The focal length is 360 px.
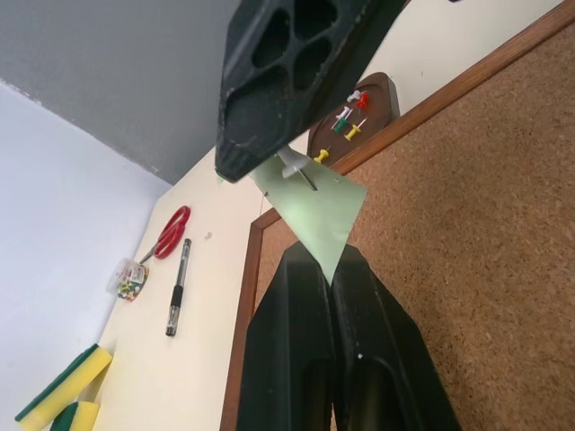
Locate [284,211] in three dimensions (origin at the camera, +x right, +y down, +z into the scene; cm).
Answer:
(-0.1, -0.1, 8.4)

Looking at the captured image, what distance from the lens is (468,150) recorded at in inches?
7.22

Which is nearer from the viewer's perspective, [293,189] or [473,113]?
[293,189]

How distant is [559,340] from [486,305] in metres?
0.03

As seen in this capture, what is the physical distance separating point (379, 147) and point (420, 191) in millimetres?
59

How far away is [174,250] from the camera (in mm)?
515

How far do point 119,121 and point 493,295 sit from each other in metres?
0.73

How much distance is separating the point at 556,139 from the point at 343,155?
14.4 cm

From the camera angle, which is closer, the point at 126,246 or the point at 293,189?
the point at 293,189

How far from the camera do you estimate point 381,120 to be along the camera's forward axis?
0.845 feet

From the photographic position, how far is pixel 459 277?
152mm

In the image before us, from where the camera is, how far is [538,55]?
0.591 ft

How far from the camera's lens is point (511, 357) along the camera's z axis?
0.400 ft

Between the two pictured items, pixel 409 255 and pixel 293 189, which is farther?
pixel 409 255

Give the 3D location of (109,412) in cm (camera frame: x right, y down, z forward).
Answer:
(-19.9, 21.8, 38.9)

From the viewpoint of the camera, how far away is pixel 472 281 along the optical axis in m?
0.15

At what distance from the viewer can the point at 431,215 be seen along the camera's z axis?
0.18 metres
